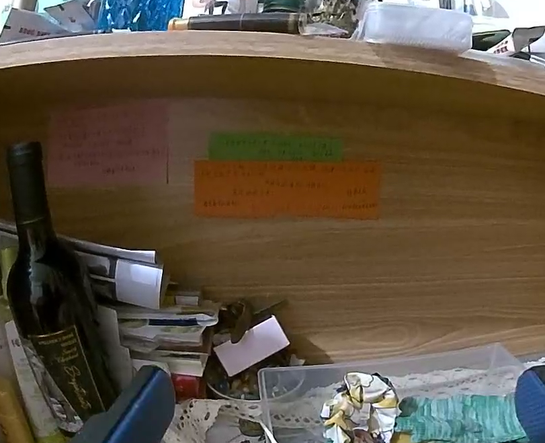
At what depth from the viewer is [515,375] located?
33.8cm

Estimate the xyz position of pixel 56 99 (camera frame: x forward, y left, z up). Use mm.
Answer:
(406, 247, 138)

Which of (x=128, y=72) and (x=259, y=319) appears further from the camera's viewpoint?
(x=259, y=319)

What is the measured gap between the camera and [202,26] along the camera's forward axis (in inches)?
8.55

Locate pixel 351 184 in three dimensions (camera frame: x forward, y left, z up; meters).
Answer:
(0.456, -0.087, 0.042)

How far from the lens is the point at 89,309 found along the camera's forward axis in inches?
11.41

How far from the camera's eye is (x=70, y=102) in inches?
16.08

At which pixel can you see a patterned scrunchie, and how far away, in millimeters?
[358, 419], 254 millimeters

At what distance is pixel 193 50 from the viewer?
21.3 centimetres

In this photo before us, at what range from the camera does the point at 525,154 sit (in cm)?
46.1

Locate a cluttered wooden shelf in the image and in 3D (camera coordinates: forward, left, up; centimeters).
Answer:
(278, 53), at (21.7, -0.1, 9.3)

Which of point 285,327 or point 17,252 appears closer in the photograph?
point 17,252

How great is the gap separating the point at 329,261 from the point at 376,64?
286 mm

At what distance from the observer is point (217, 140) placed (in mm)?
436

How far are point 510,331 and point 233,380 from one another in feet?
1.310

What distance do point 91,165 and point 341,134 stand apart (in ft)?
0.916

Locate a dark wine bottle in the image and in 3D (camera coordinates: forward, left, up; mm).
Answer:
[49, 303], at (264, 164, -54)

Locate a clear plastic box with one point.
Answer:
[486,362]

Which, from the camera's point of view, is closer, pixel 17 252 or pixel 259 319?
pixel 17 252

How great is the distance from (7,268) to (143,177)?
0.186m

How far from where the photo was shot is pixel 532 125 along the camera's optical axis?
453 millimetres
